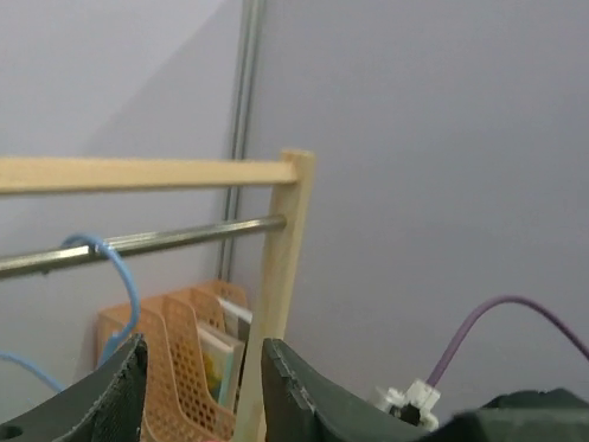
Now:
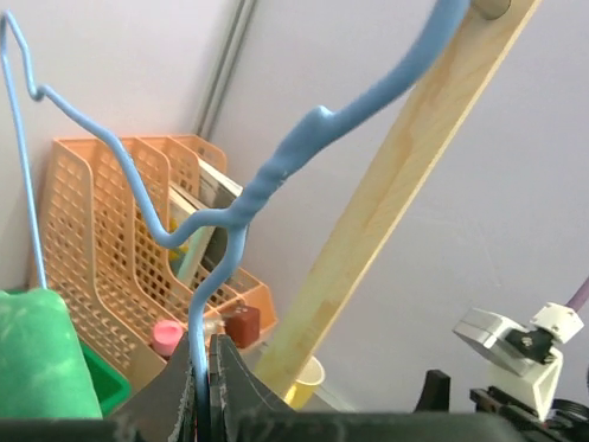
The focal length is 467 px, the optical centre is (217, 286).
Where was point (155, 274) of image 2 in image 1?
[200, 403]
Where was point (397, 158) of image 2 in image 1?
[266, 310]
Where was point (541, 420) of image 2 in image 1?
out of view
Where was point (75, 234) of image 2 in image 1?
hidden
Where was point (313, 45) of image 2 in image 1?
hidden
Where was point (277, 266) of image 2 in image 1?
hidden
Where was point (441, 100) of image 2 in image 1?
[276, 274]
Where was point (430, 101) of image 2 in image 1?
[272, 275]
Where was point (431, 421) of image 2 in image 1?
on the gripper
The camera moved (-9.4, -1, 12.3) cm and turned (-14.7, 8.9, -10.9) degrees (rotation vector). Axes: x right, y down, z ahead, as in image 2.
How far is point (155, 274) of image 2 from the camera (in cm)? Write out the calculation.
Same point in image 1: (200, 403)
Lens distortion: small
With the camera's turn undone = (200, 403) rotated by (14.7, -8.9, 10.9) degrees = (117, 270)
Disparity in x = 117 - 155 = -38 px
Pixels from centre = 117 - 217 = -100 px
Depth = (focal length * move right - pixels from centre * move ahead) / disparity = (467 * (-9.4) - (-100) * 12.3) / (-38) = (-4389.8 - (-1230)) / (-38) = -3159.8 / (-38) = 83.2 cm
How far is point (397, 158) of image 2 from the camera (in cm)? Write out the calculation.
Same point in image 1: (266, 310)
Lens distortion: small
With the camera's turn undone = (266, 310) rotated by (14.7, -8.9, 10.9) degrees = (200, 192)
Disparity in x = 200 - 397 = -197 px
Pixels from centre = 200 - 217 = -17 px
Depth = (focal length * move right - pixels from centre * move ahead) / disparity = (467 * (-9.4) - (-17) * 12.3) / (-197) = (-4389.8 - (-209.1)) / (-197) = -4180.7 / (-197) = 21.2 cm
